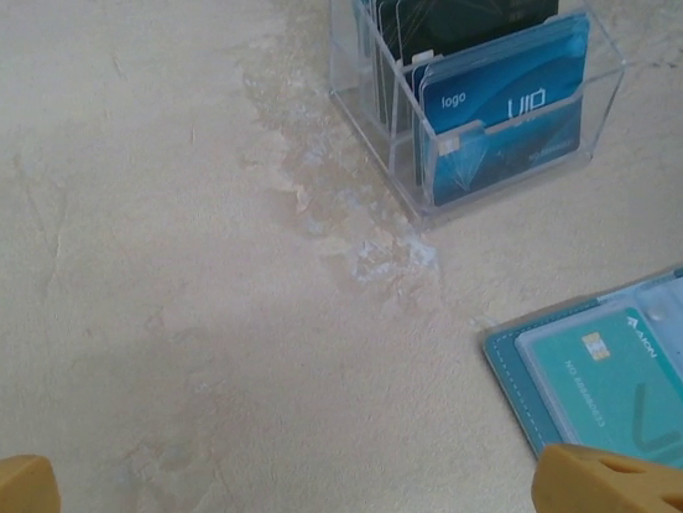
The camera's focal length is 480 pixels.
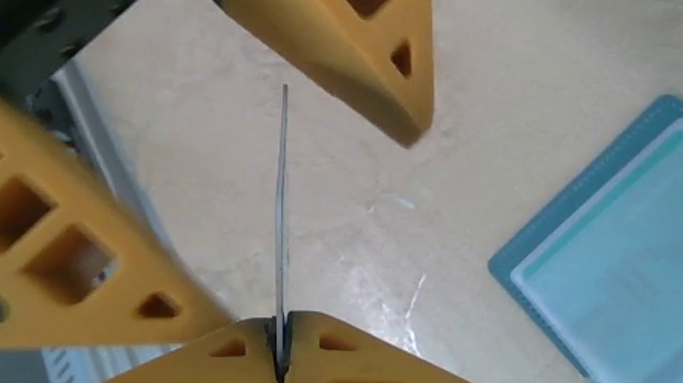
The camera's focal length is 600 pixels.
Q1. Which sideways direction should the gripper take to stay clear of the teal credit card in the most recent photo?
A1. Left

